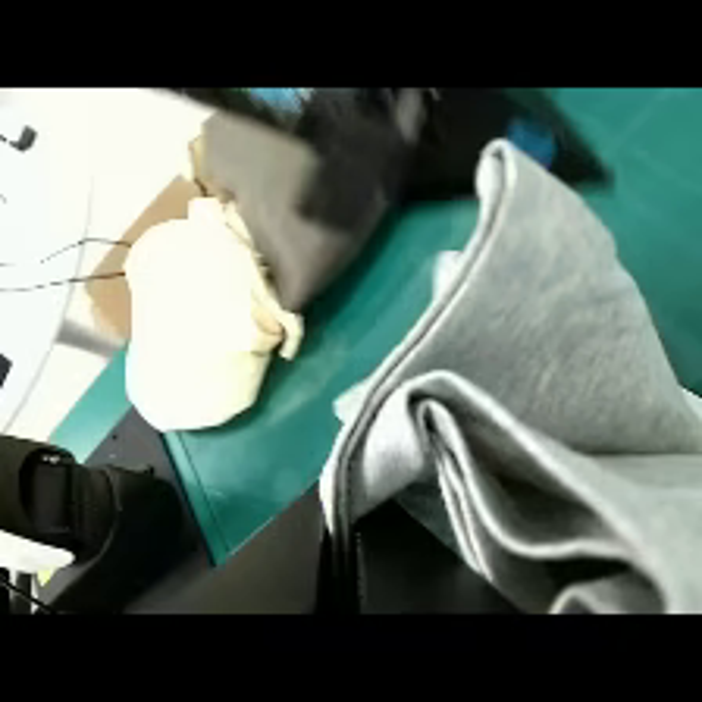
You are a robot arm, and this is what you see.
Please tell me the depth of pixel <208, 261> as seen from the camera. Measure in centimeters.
65.8 centimetres
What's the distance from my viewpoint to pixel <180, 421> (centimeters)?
70.0 centimetres
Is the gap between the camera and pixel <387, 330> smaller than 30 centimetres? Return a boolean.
false
